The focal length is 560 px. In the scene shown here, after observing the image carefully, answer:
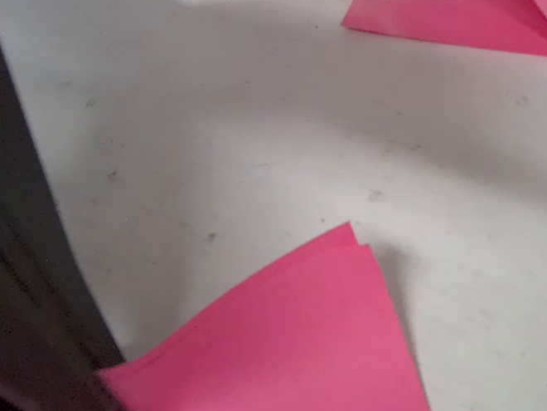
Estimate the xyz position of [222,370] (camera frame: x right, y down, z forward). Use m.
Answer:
(-0.008, 0.030, 0.119)

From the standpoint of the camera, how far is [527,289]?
0.113m

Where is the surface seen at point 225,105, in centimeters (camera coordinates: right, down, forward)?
(-1.2, -2.7, 16.8)

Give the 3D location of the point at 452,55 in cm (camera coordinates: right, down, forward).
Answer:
(5.4, -4.2, 15.9)

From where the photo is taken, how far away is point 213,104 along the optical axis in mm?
170

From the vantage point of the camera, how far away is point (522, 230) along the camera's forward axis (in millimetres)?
121

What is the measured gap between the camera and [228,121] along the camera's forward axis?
164mm

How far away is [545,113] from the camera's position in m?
0.137

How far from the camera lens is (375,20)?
6.89 inches

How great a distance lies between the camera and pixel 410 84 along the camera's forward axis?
15.6 centimetres

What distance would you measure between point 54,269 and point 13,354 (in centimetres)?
1.3

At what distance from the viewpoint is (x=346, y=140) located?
0.492ft

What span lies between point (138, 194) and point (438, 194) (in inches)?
2.99

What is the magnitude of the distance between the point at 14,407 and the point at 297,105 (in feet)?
0.305

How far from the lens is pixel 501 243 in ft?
0.395

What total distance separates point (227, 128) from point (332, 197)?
3.9 centimetres
